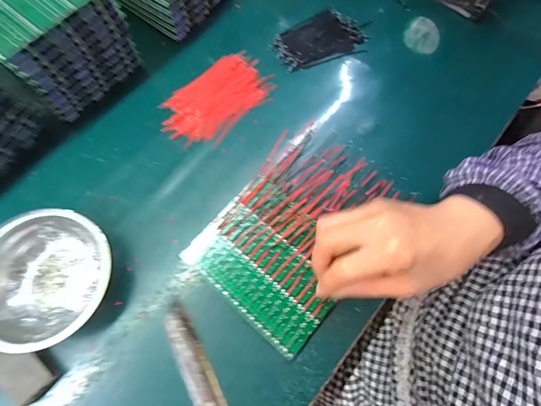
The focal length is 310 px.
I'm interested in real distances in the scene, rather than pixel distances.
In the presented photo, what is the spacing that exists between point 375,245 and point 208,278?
0.173 m

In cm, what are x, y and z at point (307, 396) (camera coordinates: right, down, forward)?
(3.6, 18.4, 29.7)

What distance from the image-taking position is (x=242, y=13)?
443 millimetres

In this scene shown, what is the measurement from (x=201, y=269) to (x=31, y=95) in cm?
27.1

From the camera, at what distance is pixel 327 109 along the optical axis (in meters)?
0.399

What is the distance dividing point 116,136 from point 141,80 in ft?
0.293

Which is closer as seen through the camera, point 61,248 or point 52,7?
point 52,7

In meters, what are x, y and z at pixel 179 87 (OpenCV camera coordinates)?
(-0.120, -0.151, 0.409)

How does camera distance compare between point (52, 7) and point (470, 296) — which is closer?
point (52, 7)

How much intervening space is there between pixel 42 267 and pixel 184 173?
0.179 metres

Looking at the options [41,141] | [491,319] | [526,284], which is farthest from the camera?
[41,141]

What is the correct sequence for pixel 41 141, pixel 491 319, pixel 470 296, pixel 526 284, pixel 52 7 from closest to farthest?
1. pixel 526 284
2. pixel 491 319
3. pixel 52 7
4. pixel 470 296
5. pixel 41 141

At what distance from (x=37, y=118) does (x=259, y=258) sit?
1.004ft

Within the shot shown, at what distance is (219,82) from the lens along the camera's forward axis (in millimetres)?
405

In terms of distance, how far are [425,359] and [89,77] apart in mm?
493

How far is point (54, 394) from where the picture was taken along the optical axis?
0.294 metres

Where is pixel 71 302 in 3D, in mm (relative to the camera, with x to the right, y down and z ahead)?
(-205, 102, 321)

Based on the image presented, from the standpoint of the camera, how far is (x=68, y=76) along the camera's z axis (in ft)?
1.127

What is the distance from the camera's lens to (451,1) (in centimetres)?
44.2

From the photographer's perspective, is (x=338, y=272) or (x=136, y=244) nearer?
(x=338, y=272)

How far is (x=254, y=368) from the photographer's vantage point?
1.010ft

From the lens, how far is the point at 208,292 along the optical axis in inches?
12.97

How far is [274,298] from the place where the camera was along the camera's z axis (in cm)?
31.3
